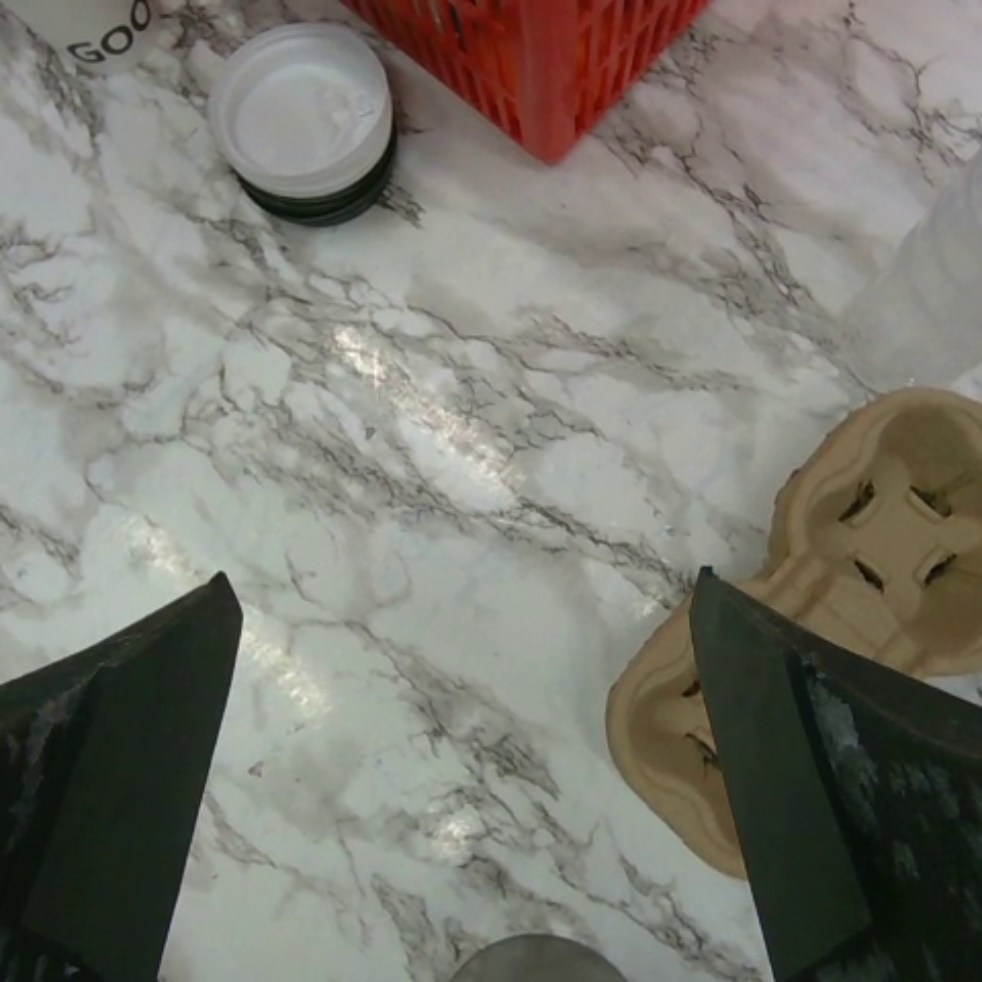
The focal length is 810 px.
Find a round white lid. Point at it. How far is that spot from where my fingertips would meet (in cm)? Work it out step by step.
Where the fingertips would meet: at (461, 601), depth ~ 14.9 cm
Round white lid: at (299, 111), depth ~ 41.7 cm
Forward = object depth - fingertip depth = 41.7 - 14.9 = 26.8 cm
Right of the fingertips ~ -9.6 cm
Down from the fingertips ~ -22.0 cm
Total distance = sqrt(forward**2 + right**2 + down**2) = sqrt(26.8**2 + (-9.6)**2 + (-22.0)**2) = 36.0 cm
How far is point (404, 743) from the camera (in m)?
0.405
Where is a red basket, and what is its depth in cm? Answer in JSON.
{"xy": [541, 66], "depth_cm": 33.3}
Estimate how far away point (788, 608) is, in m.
0.332
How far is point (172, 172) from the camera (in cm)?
46.4
